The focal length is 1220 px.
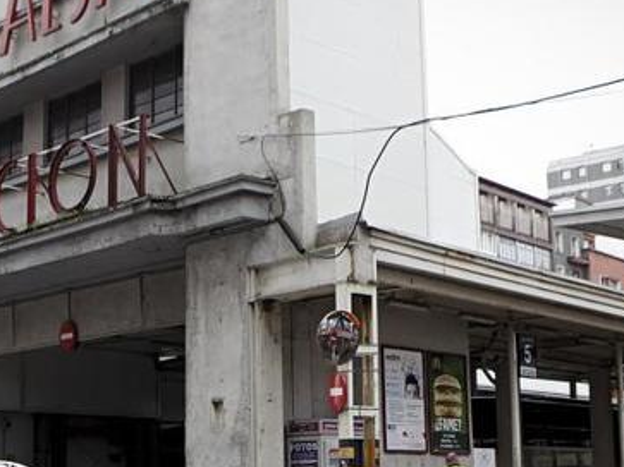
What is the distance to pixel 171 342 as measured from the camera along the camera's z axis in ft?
98.4

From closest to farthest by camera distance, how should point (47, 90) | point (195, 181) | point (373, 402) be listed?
1. point (373, 402)
2. point (195, 181)
3. point (47, 90)

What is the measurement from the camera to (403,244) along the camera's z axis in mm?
21118

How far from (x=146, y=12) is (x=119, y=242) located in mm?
4890

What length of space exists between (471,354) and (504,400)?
1532mm

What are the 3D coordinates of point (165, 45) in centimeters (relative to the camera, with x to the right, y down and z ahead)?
(-307, -395, 2578)

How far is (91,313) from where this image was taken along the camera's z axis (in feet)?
88.6

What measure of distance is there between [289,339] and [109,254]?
385cm

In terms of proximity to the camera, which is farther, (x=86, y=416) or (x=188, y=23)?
(x=86, y=416)

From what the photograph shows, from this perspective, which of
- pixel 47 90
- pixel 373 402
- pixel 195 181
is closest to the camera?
pixel 373 402

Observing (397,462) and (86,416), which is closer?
(397,462)

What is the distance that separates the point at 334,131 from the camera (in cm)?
2340

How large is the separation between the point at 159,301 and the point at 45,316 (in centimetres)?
412

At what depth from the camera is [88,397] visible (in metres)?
32.1

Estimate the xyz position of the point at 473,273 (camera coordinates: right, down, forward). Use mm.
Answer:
(2956, 747, 22603)

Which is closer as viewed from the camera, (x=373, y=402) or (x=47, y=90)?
(x=373, y=402)

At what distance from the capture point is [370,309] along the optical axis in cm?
2027

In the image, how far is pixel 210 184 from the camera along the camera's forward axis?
21.5 meters

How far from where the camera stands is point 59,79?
27459 mm

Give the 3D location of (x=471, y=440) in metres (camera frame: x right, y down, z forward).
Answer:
(3.38, 4.39, 25.96)

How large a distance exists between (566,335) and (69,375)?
12.7 metres

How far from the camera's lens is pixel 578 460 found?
3233cm

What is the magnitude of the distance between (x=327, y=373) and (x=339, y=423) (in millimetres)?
3484
